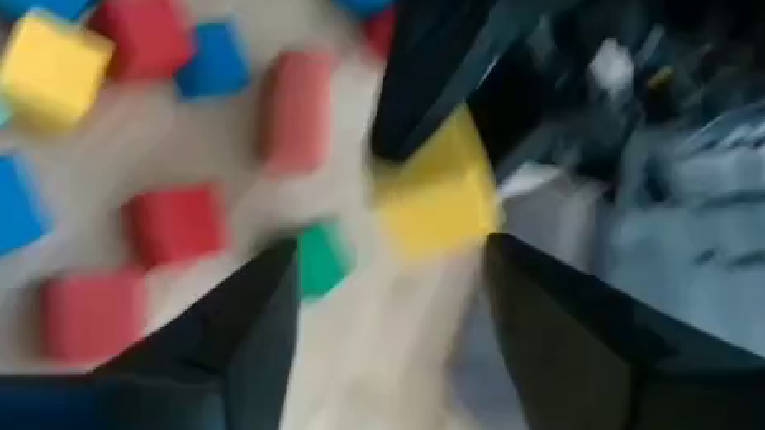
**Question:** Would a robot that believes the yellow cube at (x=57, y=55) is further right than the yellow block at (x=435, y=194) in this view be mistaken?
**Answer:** yes

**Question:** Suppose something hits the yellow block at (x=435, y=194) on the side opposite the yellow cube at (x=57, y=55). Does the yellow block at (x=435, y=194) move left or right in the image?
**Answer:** left

